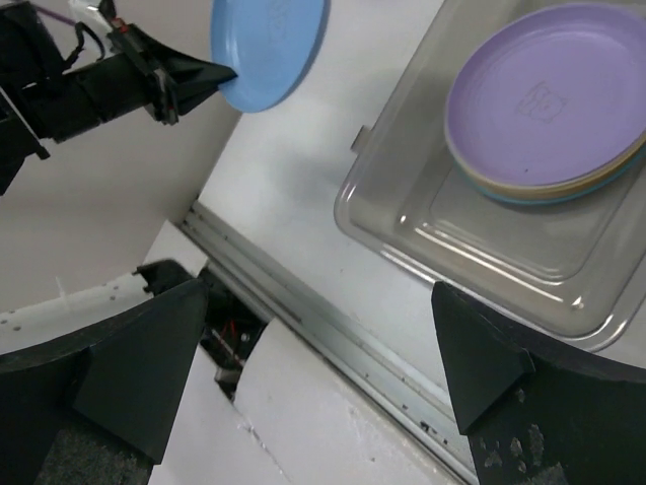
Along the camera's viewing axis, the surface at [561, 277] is 38.8 centimetres out.
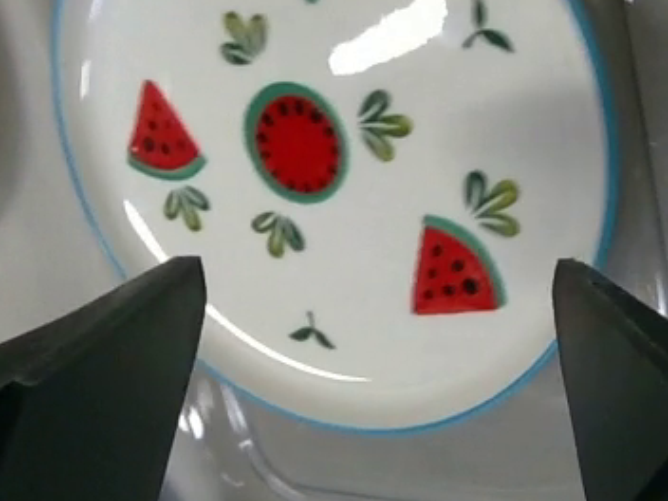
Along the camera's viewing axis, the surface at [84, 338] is 10.5 centimetres out.
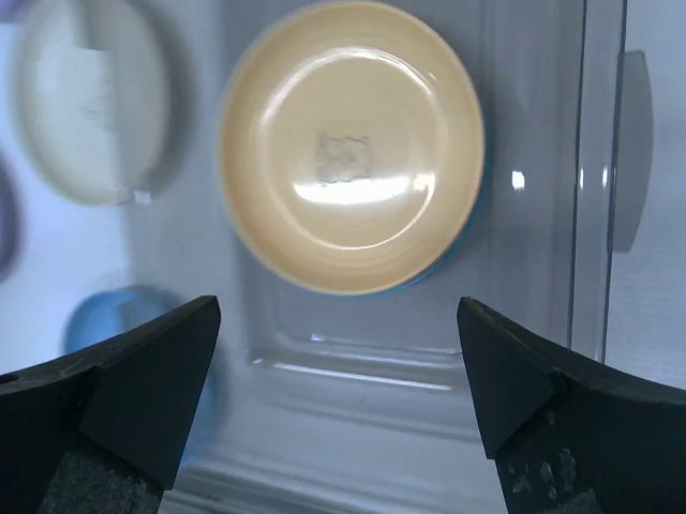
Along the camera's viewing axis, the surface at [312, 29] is 28.6 centimetres out.
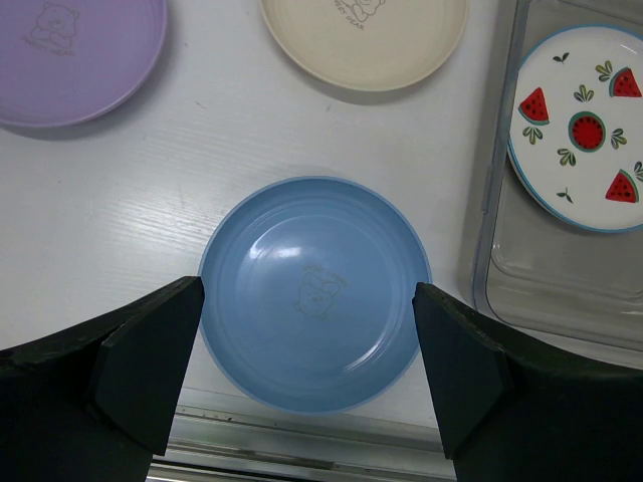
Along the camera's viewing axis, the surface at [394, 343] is 34.9 centimetres out.
